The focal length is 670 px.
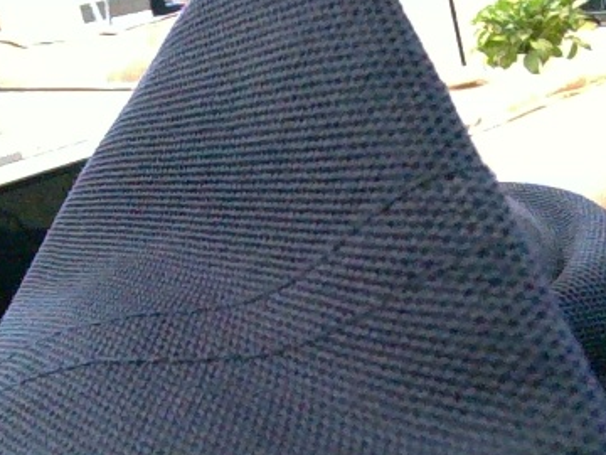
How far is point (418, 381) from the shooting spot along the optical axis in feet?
0.180

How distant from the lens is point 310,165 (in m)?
0.065

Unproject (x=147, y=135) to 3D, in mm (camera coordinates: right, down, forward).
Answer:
(-18, -10, 79)

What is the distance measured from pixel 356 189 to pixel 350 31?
1.5 centimetres

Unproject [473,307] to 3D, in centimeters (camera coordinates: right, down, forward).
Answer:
(1.4, 0.7, 5.5)

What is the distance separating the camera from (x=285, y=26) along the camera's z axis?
6.9cm

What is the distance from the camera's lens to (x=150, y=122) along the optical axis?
0.079m

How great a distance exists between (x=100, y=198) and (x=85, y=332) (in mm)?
20

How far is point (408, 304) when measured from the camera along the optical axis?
57 millimetres

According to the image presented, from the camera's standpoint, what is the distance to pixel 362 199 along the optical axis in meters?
0.061

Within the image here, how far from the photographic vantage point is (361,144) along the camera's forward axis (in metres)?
0.062

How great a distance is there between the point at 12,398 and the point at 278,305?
0.028 m

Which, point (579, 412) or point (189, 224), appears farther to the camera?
point (189, 224)

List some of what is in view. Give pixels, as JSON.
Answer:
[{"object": "small green leafy plant", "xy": [532, 22]}]

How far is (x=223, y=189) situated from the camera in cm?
7.1

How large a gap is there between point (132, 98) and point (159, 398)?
3.8 centimetres
